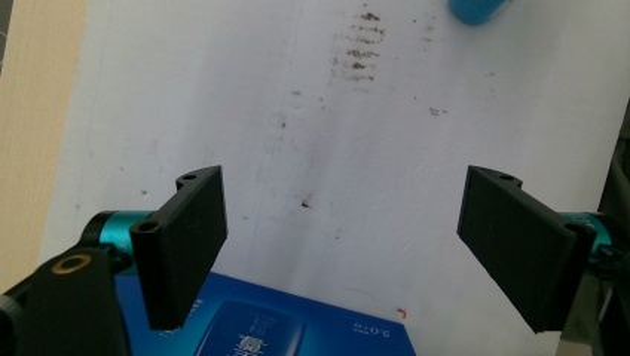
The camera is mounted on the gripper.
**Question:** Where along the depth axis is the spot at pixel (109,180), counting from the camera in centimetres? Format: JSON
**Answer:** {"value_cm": 30.8}

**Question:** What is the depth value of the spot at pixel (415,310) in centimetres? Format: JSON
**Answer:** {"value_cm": 30.0}

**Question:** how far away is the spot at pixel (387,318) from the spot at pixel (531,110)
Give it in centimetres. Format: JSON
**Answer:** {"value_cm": 23.1}

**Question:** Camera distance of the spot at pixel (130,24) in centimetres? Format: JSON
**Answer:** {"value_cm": 30.1}

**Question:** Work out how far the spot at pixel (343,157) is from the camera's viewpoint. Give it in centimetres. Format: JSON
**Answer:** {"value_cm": 29.7}

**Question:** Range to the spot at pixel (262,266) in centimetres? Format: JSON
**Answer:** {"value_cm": 30.4}

